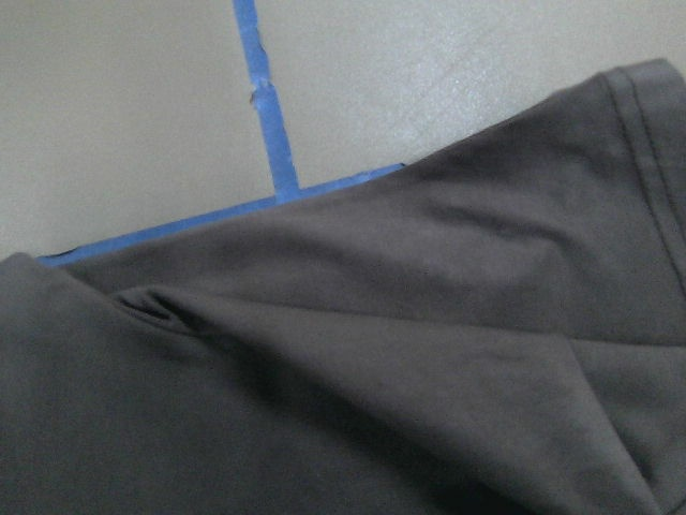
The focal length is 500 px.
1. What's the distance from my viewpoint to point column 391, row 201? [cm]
approx. 19.4cm
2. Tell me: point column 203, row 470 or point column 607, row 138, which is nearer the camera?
point column 203, row 470
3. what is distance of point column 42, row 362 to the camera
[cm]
approx. 18.4cm
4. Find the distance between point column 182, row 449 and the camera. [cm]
approx. 16.9cm
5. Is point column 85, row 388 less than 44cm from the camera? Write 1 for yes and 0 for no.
1
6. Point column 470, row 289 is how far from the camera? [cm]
approx. 17.9cm
